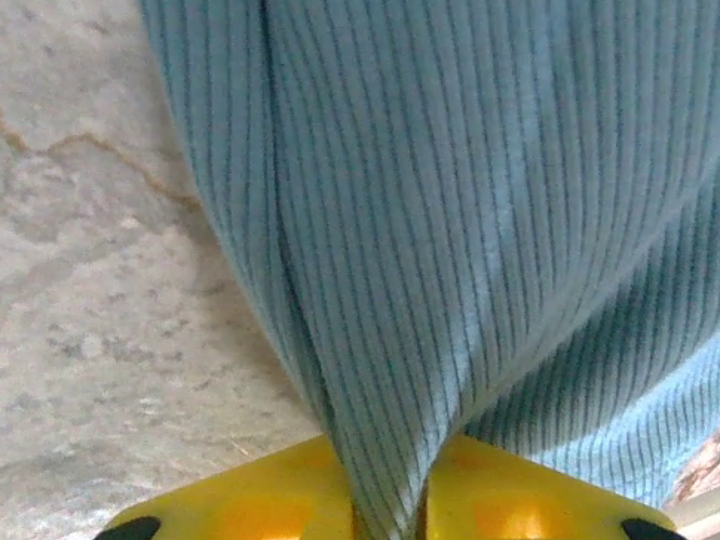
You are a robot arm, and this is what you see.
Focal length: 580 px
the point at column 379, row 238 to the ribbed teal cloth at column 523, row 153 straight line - 1.8 cm
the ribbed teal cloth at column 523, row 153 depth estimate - 6.3 cm
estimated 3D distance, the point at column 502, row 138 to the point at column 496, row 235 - 1.1 cm
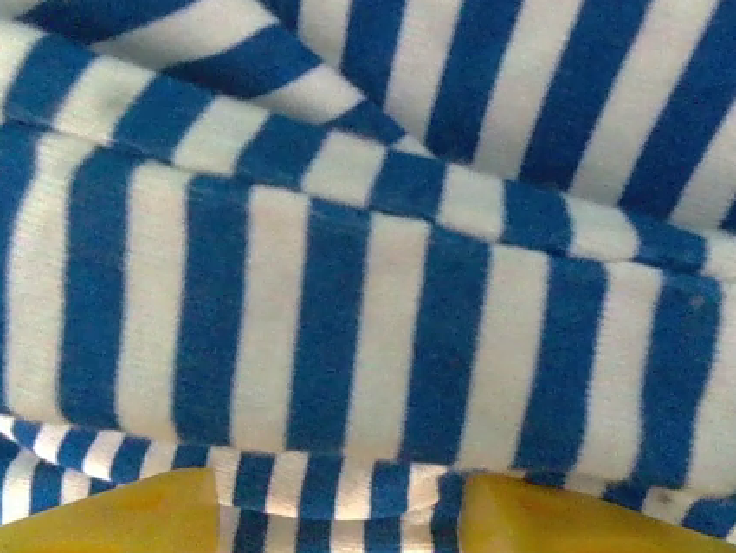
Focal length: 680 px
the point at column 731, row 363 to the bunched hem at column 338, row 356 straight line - 3.7 cm
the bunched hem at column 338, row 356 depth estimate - 6.6 cm
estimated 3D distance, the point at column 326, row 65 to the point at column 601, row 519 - 5.7 cm
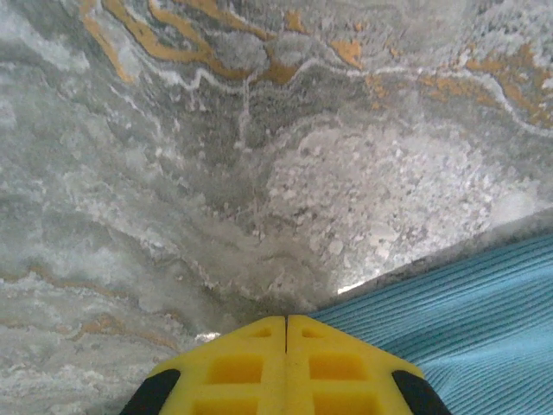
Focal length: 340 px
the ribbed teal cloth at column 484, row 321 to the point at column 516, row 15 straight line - 7.6 cm
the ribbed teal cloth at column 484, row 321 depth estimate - 9.3 cm
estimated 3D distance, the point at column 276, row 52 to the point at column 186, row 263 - 5.4 cm
